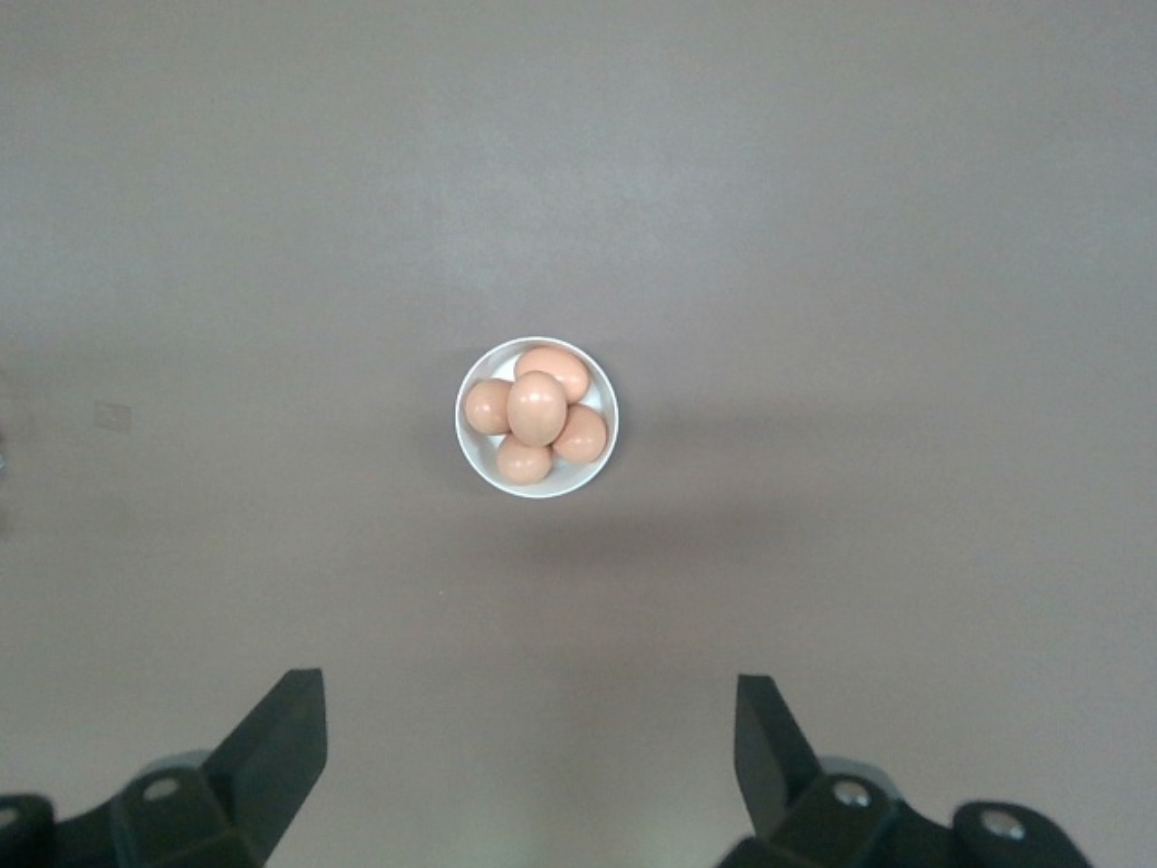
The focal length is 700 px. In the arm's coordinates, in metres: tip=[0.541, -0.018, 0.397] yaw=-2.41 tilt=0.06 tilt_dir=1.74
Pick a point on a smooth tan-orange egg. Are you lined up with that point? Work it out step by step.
Smooth tan-orange egg: at (581, 443)
Spot straight below the gripper: (579, 438)
Offset right in the picture ≈ 0.002 m
Offset up in the picture ≈ -0.004 m
Picture right, in the arm's axes = (cos(yaw), sin(yaw)) = (cos(-2.41), sin(-2.41)) = (-0.744, -0.668)
Picture up, in the arm's axes = (-sin(yaw), cos(yaw)) = (0.668, -0.744)
Move = offset right · picture right + offset up · picture up = 0.002 · (-0.744, -0.668) + (-0.004) · (0.668, -0.744) = (-0.004, 0.002) m
New position = tip + move = (0.541, -0.018) + (-0.004, 0.002) = (0.537, -0.016) m
Length of the move = √((-0.004)² + 0.002²) = 0.004 m
Lined up (within 0.02 m)? 0.004 < 0.02, so yes
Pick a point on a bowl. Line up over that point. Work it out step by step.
Bowl: at (568, 478)
Spot straight below the gripper: (579, 438)
Offset right in the picture ≈ -0.009 m
Offset up in the picture ≈ -0.032 m
Picture right, in the arm's axes = (cos(yaw), sin(yaw)) = (cos(-2.41), sin(-2.41)) = (-0.744, -0.668)
Picture up, in the arm's axes = (-sin(yaw), cos(yaw)) = (0.668, -0.744)
Move = offset right · picture right + offset up · picture up = -0.009 · (-0.744, -0.668) + (-0.032) · (0.668, -0.744) = (-0.015, 0.030) m
New position = tip + move = (0.541, -0.018) + (-0.015, 0.030) = (0.526, 0.012) m
Length of the move = √((-0.015)² + 0.030²) = 0.034 m
Already lined up (within 0.02 m)? 0.034 ≥ 0.02, so no
